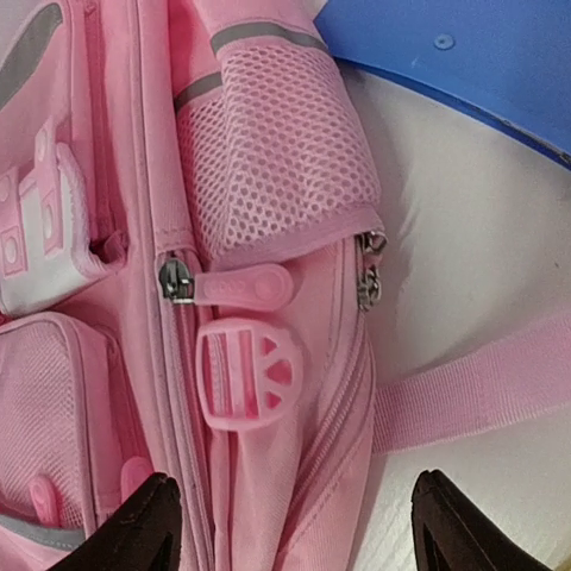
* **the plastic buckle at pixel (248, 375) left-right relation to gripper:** Left.
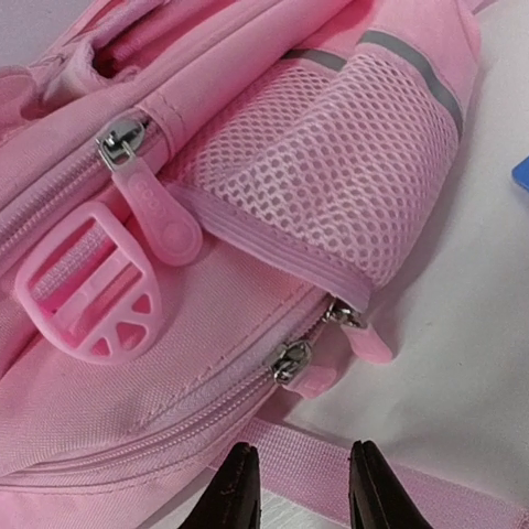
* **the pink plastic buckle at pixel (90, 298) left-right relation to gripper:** Left.
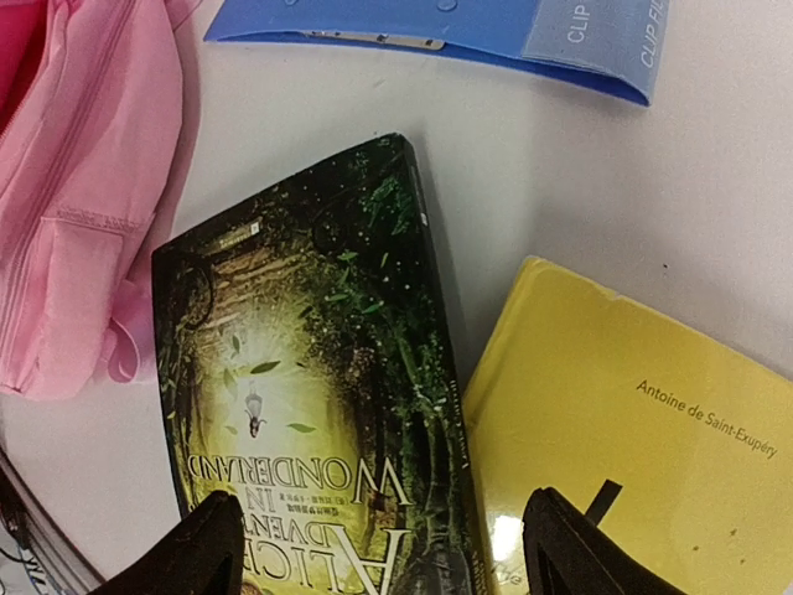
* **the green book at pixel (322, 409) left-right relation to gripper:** Left.
